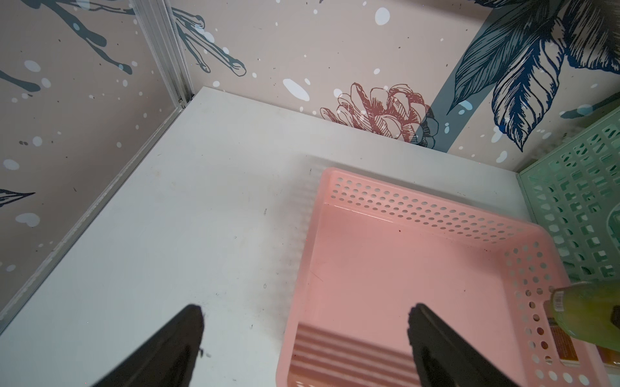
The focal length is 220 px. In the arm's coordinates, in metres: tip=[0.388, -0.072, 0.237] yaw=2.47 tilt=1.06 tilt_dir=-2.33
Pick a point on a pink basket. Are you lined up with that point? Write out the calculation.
Pink basket: pixel (401, 247)
Where the gripper would land if it went straight down: (286, 330)
Error right in the image ~ 0.190 m
Error up in the image ~ 0.111 m
Image right, in the arm's axes = (cos(yaw), sin(yaw)) = (cos(2.47), sin(2.47)) = (-0.783, 0.622)
Image up, in the arm's axes = (-sin(yaw), cos(yaw)) = (-0.622, -0.783)
Move = error right * image right + error up * image up = 0.190 * (-0.783, 0.622) + 0.111 * (-0.622, -0.783) = (-0.218, 0.031) m
Target = tip + move = (0.388, -0.072) + (-0.218, 0.031) = (0.170, -0.041) m
Length of the move = sqrt((-0.218)**2 + 0.031**2) = 0.220 m
Lined up (within 0.02 m)? 0.220 >= 0.02, so no
